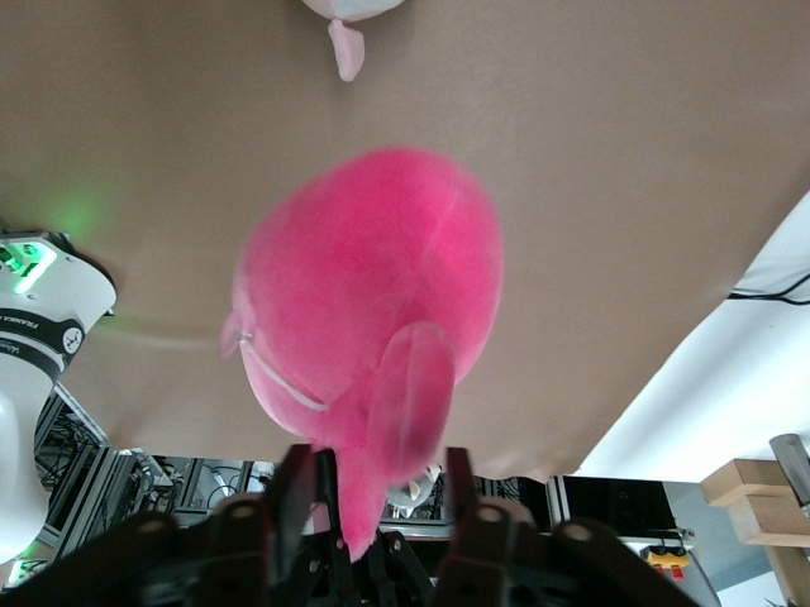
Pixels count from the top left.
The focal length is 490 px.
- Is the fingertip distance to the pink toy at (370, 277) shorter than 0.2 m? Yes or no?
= yes
